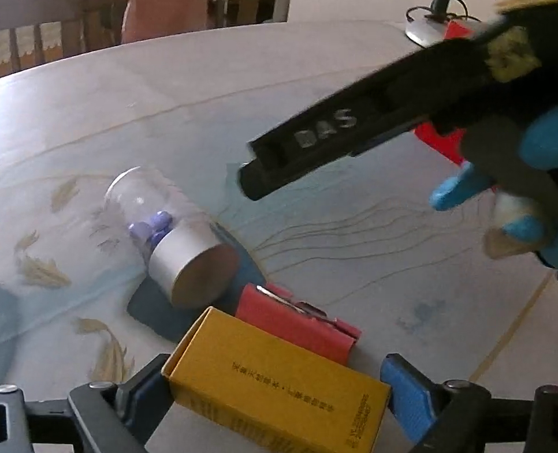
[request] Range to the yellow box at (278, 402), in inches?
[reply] approx. 4.6 inches
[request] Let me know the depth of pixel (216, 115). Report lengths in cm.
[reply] approx. 32.5 centimetres
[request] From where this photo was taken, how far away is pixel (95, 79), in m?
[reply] approx. 0.358 metres
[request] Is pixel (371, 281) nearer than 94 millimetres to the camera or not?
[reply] no
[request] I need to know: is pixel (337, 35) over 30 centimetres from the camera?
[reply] yes
